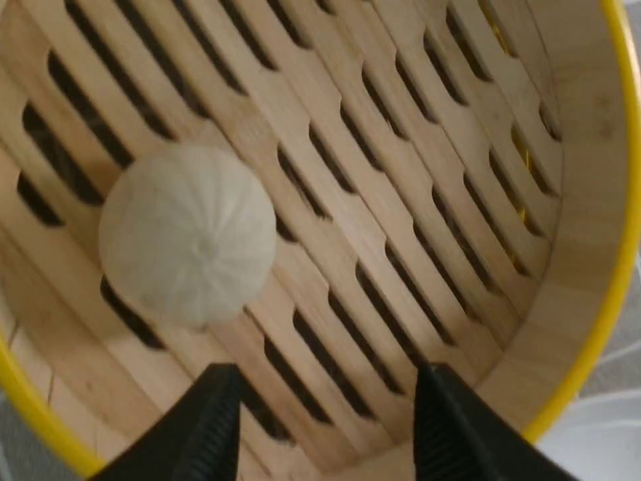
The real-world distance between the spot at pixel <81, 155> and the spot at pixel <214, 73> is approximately 52 millimeters.
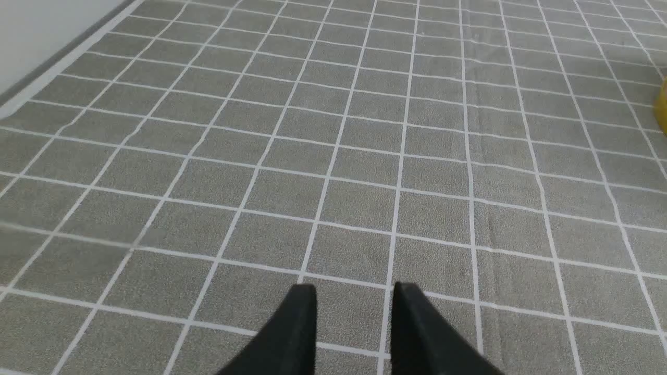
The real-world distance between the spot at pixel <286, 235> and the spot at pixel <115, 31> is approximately 308 millimeters.
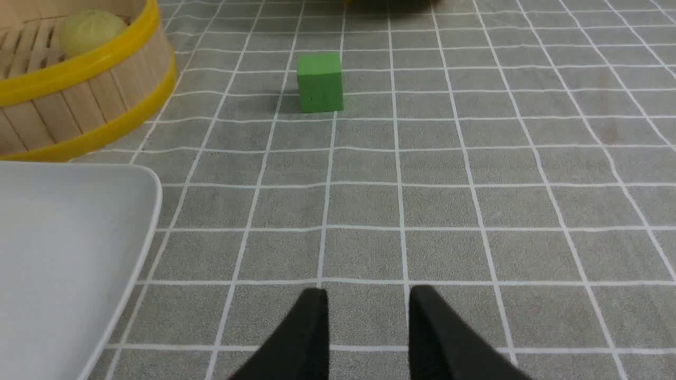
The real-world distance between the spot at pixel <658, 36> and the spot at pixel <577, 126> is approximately 200 millimeters.
